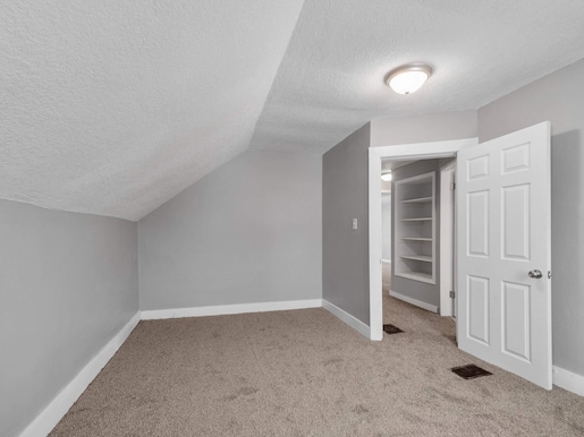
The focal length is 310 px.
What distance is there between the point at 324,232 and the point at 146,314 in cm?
262

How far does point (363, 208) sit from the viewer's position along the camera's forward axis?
10.9 feet

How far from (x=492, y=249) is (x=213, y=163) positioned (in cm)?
308

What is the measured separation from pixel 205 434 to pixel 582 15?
3045 millimetres

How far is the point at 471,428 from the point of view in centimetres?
168

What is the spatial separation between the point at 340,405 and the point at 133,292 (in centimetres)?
283

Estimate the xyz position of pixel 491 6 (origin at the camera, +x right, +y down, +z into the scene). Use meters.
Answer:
(1.01, -1.06, 1.63)

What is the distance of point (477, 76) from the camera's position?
7.73ft

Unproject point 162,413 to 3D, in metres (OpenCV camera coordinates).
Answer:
(-0.79, 1.21, 1.85)

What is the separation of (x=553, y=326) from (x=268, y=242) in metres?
3.17

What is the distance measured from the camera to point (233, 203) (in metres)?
4.30

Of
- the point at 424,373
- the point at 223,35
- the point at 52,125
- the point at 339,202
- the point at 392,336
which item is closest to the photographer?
the point at 52,125

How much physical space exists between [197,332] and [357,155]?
2.67 meters

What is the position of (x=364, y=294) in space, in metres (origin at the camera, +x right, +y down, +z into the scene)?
(0.79, 0.84, 3.32)

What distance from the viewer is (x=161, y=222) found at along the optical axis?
4.07m

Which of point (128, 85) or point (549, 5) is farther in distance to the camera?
point (549, 5)

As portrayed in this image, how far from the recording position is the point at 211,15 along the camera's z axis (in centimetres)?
132

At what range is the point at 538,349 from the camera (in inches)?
85.5

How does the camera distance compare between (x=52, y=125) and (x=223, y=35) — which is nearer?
(x=52, y=125)

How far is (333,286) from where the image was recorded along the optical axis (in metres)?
4.15

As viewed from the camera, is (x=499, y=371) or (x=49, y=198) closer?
(x=49, y=198)

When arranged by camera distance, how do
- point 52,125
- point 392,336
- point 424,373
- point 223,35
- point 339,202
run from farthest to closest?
point 339,202, point 392,336, point 424,373, point 223,35, point 52,125

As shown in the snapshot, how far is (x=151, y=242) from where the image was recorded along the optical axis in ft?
13.2
